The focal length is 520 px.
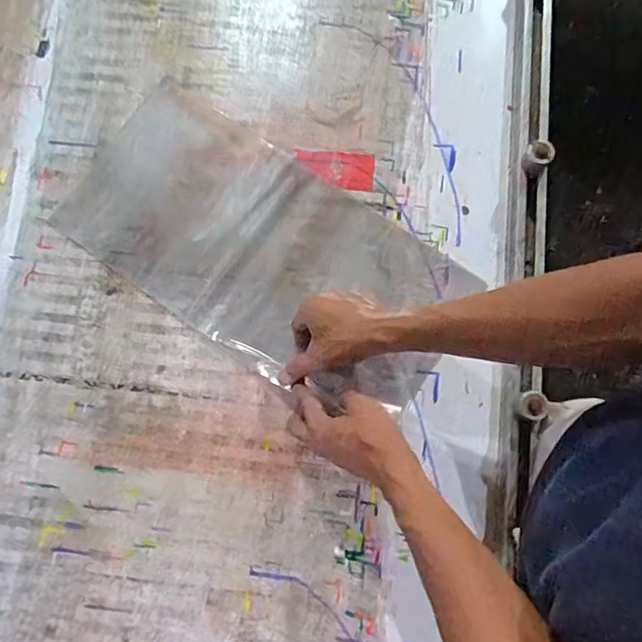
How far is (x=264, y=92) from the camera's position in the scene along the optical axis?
0.680m

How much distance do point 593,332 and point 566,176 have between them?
1258 millimetres

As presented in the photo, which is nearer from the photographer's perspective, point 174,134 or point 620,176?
point 174,134

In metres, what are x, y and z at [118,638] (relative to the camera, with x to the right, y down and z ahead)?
(-0.218, 0.342, 0.557)

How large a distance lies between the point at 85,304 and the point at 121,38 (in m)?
0.367

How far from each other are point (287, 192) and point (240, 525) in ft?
1.305

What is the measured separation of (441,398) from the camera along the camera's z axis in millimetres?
601

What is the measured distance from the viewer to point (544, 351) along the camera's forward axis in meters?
0.429

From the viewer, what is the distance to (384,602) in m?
0.556

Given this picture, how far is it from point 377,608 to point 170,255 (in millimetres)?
469

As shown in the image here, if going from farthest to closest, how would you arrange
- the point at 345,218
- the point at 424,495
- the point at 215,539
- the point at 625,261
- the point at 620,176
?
the point at 620,176 → the point at 345,218 → the point at 215,539 → the point at 424,495 → the point at 625,261

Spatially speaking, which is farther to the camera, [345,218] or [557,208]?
[557,208]

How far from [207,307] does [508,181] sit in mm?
403

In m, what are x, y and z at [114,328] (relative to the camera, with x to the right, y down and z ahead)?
(-0.247, 0.009, 0.620)

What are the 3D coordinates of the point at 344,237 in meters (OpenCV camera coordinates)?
(0.029, -0.103, 0.639)

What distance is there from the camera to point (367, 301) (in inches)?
21.37

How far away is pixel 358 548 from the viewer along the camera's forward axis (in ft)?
1.864

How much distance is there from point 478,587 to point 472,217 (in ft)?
1.396

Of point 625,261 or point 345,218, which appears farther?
point 345,218

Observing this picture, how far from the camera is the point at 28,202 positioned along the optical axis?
650 millimetres

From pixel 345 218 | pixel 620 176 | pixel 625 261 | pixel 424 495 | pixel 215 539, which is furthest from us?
pixel 620 176

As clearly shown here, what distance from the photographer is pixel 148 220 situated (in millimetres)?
649

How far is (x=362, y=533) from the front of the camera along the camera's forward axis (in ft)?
1.873
